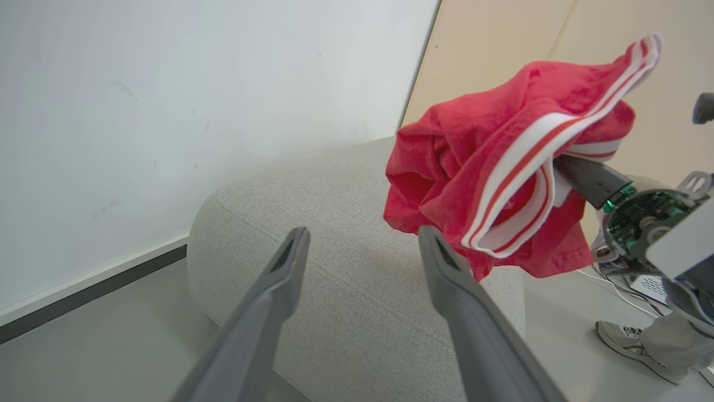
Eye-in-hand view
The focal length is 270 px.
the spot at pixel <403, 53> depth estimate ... 1290 mm
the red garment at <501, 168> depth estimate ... 135 mm
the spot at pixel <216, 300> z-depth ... 451 mm
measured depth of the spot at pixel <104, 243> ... 531 mm
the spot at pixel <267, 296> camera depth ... 76 mm
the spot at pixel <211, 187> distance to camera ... 701 mm
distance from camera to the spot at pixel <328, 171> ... 543 mm
